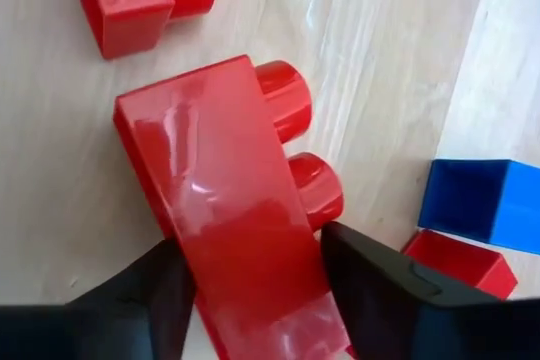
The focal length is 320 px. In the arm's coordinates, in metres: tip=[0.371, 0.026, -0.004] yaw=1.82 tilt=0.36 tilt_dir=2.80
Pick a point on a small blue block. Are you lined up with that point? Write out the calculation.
Small blue block: at (483, 201)
Spot straight below the gripper: (259, 236)
Error right in the picture ≈ 0.087 m
Error up in the picture ≈ 0.010 m
Picture right, in the arm's axes = (cos(yaw), sin(yaw)) = (cos(1.82), sin(1.82)) = (-0.247, 0.969)
Picture up, in the arm's axes = (-sin(yaw), cos(yaw)) = (-0.969, -0.247)
Move = error right × picture right + error up × picture up = 0.087 × (-0.247, 0.969) + 0.010 × (-0.969, -0.247) = (-0.031, 0.082) m
Goal = tip + move = (0.371, 0.026) + (-0.031, 0.082) = (0.340, 0.108) m
Distance to move = √((-0.031)² + 0.082²) = 0.088 m
Lined up (within 0.02 m)? 0.088 ≥ 0.02, so no
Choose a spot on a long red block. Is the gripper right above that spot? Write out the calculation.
Long red block: at (466, 261)
Spot straight below the gripper: (259, 236)
Error right in the picture ≈ 0.079 m
Error up in the picture ≈ -0.012 m
Picture right, in the arm's axes = (cos(yaw), sin(yaw)) = (cos(1.82), sin(1.82)) = (-0.247, 0.969)
Picture up, in the arm's axes = (-sin(yaw), cos(yaw)) = (-0.969, -0.247)
Move = error right × picture right + error up × picture up = 0.079 × (-0.247, 0.969) + (-0.012) × (-0.969, -0.247) = (-0.008, 0.080) m
Goal = tip + move = (0.371, 0.026) + (-0.008, 0.080) = (0.363, 0.106) m
Distance to move = √((-0.008)² + 0.080²) = 0.080 m
Lined up (within 0.02 m)? 0.080 ≥ 0.02, so no
